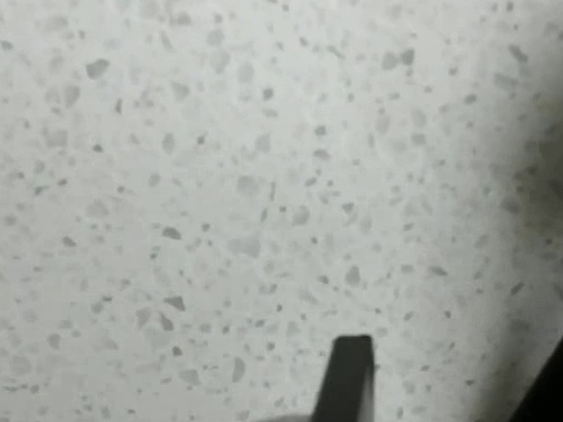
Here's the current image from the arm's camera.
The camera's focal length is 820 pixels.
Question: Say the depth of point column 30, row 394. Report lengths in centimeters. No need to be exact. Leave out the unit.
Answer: 21

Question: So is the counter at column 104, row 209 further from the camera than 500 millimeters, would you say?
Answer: no

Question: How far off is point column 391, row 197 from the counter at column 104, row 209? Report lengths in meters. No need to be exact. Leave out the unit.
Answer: 0.06

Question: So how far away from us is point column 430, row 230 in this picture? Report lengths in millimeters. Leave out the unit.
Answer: 187

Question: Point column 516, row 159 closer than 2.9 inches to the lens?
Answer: no

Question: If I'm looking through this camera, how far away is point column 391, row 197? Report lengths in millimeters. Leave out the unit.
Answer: 186

